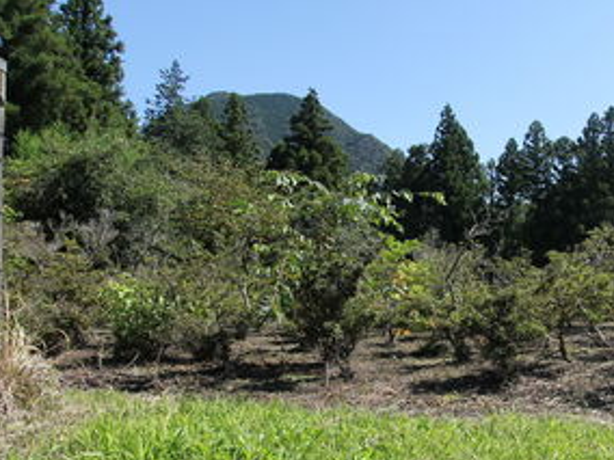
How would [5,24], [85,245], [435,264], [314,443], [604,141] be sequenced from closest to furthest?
[314,443] < [435,264] < [85,245] < [5,24] < [604,141]

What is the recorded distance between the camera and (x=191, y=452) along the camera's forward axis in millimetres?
2787

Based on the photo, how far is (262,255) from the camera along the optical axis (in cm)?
733

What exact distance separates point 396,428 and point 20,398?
205 centimetres

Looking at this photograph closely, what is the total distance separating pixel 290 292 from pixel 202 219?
6755mm

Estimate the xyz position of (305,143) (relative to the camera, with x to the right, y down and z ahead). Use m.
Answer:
(0.32, -4.93, 36.77)

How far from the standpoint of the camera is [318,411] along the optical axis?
180 inches

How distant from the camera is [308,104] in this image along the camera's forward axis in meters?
36.5

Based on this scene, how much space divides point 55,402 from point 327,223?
12.2 ft

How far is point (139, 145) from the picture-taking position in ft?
78.0

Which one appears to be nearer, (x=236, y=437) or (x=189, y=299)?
(x=236, y=437)

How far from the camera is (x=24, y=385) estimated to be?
143 inches

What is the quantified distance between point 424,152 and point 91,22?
19.9 metres

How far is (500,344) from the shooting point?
611cm

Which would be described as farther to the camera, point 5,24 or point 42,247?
point 5,24

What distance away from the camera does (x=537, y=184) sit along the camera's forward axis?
37.9 meters

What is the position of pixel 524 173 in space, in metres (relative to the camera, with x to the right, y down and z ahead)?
(14.40, -3.75, 38.13)

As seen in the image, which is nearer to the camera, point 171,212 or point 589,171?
point 171,212

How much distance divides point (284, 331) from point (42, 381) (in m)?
5.06

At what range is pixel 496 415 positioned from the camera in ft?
14.4

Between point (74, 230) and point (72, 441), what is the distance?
34.6 feet

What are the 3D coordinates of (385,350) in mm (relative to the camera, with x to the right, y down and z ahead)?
(1151, 1726, 8409)

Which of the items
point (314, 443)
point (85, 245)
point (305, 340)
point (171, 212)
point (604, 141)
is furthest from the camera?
point (604, 141)
